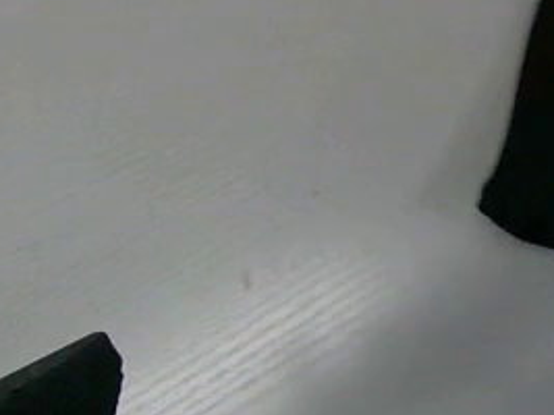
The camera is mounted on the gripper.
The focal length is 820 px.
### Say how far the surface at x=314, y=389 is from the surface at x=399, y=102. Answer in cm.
13.5

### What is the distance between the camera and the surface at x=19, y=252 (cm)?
38.2

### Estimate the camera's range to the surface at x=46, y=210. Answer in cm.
38.3

